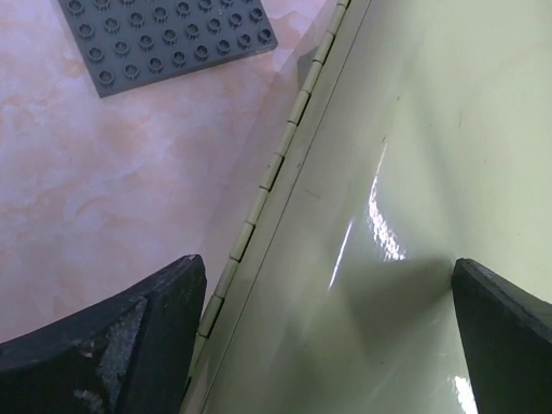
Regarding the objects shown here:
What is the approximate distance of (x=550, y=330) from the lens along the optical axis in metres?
0.082

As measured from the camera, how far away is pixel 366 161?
0.459ft

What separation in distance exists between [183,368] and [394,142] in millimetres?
91

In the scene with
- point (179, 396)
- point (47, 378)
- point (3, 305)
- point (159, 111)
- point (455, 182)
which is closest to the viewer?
point (47, 378)

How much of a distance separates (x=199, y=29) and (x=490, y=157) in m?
0.234

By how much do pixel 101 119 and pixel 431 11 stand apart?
9.07 inches

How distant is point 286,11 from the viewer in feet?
1.162

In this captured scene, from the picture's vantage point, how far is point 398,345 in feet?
0.464

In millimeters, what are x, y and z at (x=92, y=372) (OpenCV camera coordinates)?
(-31, 29, 83)

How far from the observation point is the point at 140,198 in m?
0.314

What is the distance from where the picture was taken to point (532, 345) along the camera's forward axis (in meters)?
0.085

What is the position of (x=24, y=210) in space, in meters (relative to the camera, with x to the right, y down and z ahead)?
(-0.150, 0.002, 0.297)

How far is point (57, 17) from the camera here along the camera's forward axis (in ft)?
1.031

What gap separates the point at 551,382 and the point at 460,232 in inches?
3.10

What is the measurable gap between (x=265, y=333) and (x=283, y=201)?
0.039 m

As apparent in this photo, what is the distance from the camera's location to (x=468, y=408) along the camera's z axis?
0.148 m

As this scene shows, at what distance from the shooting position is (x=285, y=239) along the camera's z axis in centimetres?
13.7

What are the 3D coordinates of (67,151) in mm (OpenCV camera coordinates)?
(-129, -35, 306)

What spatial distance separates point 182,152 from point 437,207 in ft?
0.697

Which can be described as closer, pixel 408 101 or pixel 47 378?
pixel 47 378

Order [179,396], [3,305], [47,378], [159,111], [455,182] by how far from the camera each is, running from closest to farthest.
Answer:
[47,378] < [179,396] < [455,182] < [3,305] < [159,111]

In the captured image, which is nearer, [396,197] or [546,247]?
[396,197]

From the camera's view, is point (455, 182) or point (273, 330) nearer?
point (273, 330)
